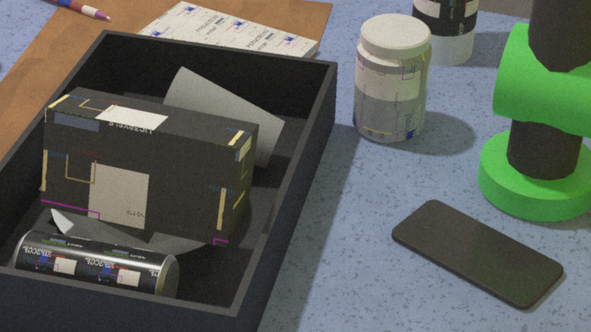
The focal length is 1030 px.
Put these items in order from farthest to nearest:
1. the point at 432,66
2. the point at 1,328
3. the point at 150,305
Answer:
1. the point at 432,66
2. the point at 1,328
3. the point at 150,305

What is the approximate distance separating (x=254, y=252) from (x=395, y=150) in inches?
11.54

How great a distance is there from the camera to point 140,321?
0.809 metres

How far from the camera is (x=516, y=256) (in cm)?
94.3

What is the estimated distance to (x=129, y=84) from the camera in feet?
3.767

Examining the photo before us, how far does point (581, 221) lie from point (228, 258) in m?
0.343

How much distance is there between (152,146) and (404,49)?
30.1 cm

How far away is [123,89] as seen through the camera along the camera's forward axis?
1154 mm

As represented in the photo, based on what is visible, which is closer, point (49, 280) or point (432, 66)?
point (49, 280)

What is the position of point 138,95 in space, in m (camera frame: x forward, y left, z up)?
(1.149, 0.175, 0.078)

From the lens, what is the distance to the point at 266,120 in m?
1.008

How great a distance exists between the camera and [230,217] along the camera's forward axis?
857 mm

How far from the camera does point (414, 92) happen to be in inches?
41.54

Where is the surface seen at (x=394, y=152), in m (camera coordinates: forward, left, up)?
(1.081, -0.104, 0.014)

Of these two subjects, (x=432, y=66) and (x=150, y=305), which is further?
(x=432, y=66)

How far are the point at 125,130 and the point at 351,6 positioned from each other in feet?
1.820

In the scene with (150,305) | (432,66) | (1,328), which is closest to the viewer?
(150,305)

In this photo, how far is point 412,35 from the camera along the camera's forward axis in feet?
3.409

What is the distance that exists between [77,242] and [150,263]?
70mm

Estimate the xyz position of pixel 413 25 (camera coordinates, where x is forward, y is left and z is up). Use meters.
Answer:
(1.055, -0.121, 0.144)

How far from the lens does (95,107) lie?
2.874 ft

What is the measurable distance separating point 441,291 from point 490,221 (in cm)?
11.4
